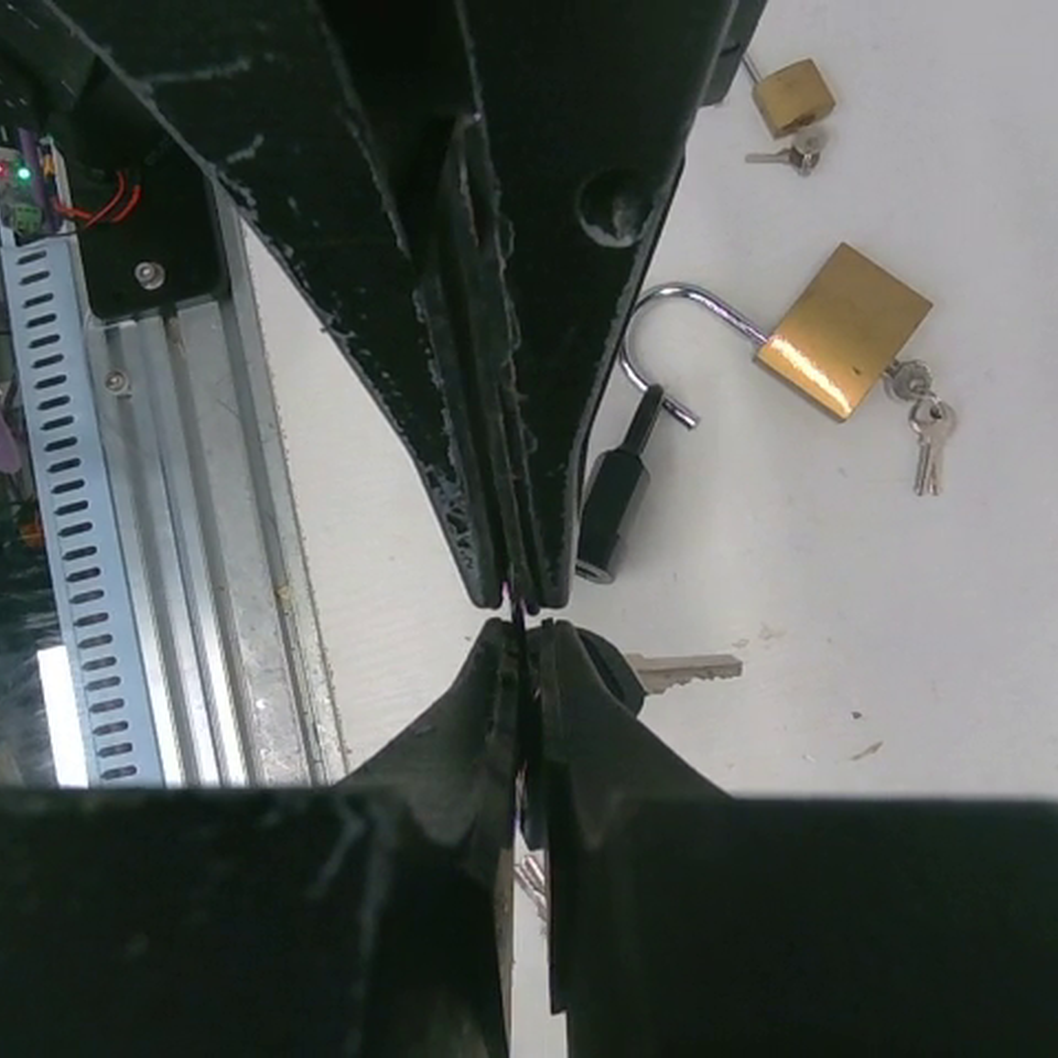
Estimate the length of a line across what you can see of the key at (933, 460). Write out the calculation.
True size ≈ 4.3 cm
Opposite edges: (933, 400), (933, 494)
Apparent size = 494 - 400 = 94 px
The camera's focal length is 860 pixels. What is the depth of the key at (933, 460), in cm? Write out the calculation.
Distance from the camera = focal length * true size / apparent size = 860 * 4.3 / 94 = 39.3 cm
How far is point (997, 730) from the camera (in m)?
0.378
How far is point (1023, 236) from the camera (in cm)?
39.5
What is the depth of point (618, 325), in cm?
9.4
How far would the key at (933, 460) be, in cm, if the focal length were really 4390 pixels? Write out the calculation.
Distance from the camera = focal length * true size / apparent size = 4390 * 4.3 / 94 = 200.8 cm
